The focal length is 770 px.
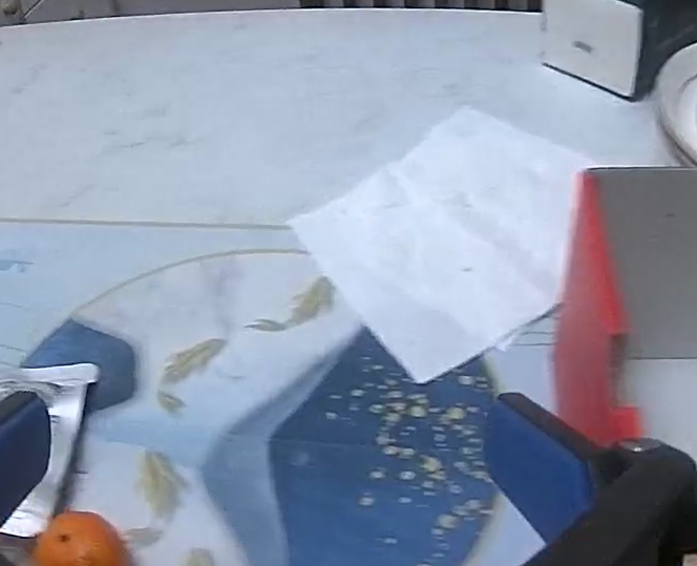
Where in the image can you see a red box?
[595, 323]

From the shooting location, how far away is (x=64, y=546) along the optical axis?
0.274 metres

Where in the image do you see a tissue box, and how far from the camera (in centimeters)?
(635, 15), 47.5 centimeters

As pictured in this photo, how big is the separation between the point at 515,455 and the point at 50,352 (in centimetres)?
32.3

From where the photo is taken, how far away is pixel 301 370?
1.217ft

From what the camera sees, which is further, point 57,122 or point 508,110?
point 57,122

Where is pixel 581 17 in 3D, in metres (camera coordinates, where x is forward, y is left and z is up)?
(0.513, -0.167, 0.183)

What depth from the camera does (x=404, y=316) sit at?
39.0 centimetres

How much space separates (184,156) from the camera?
0.515 meters

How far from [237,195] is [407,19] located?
0.266 m

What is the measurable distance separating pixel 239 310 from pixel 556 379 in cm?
16.5

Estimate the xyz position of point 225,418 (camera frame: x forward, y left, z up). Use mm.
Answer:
(353, 56, -62)

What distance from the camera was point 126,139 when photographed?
0.538m

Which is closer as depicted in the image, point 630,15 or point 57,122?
point 630,15

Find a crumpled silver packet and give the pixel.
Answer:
(62, 445)

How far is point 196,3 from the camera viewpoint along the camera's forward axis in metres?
1.353

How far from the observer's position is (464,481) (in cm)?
32.0

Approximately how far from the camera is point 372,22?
0.645m

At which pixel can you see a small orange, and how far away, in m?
(79, 553), 0.273 m

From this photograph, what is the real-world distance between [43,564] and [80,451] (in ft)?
0.247

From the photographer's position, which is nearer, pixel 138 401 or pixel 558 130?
pixel 138 401

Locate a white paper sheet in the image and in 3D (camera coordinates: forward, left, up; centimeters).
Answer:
[446,227], at (43.5, -5.5, 3.1)
